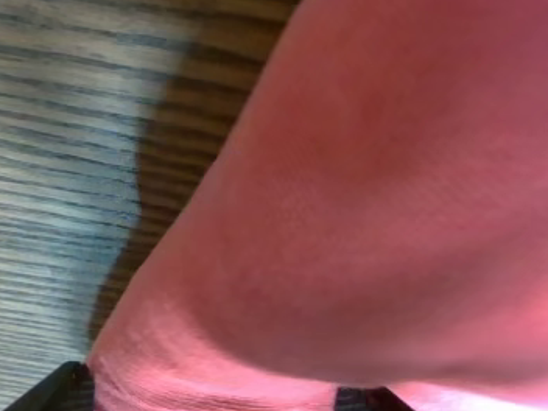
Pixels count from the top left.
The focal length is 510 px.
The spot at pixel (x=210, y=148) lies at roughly 10.0 cm from the camera.
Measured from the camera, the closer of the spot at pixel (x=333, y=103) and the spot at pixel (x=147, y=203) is the spot at pixel (x=333, y=103).
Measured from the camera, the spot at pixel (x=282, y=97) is 7.7 cm away.
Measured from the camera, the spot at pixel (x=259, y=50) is 8.9 cm away.
